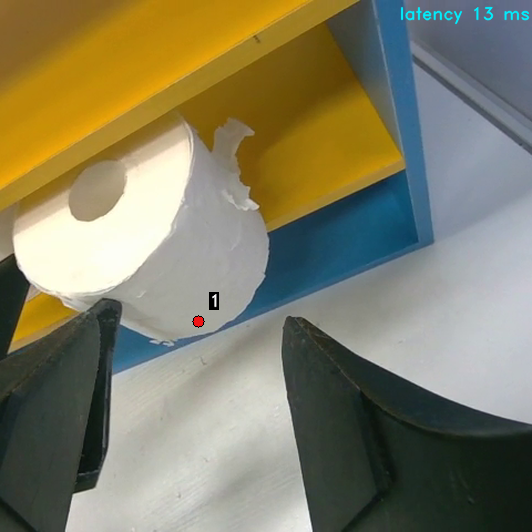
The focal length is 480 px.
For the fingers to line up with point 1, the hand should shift 4 millimetres to the right.
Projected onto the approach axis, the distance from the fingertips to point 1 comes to 69 millimetres.
